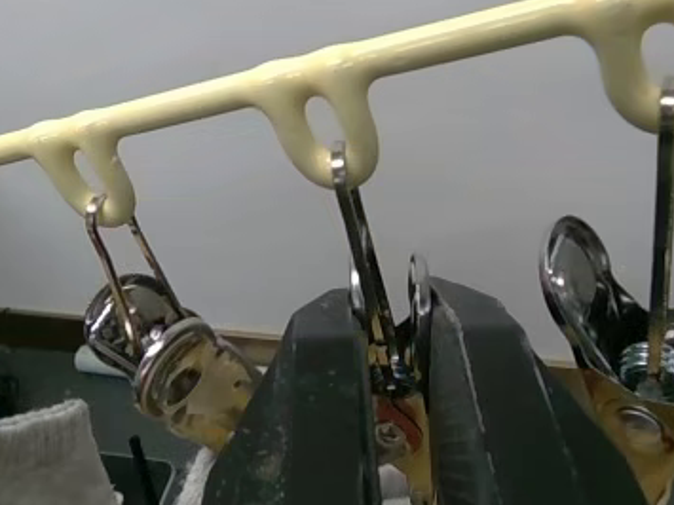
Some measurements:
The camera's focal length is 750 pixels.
Hey, which is nearer the camera, the point at (x=335, y=317) or the point at (x=542, y=458)? Answer: The point at (x=542, y=458).
Could you estimate how far the point at (x=363, y=56) is from the camera? Answer: 9.8 cm.
What's the camera's distance to the point at (x=249, y=420)? Answer: 7.4 cm.
does the point at (x=595, y=18) exceed 20 cm in distance from the camera Answer: No.
What is the depth value of the point at (x=318, y=443)? Answer: 6.8 cm.
For the log: distance between the point at (x=318, y=443) and the point at (x=595, y=18)? Answer: 5.8 cm.
Camera-to-point at (x=475, y=439) range? Answer: 7.1 cm.
The point at (x=542, y=458) is how far from the point at (x=249, y=420)? Answer: 2.8 cm.
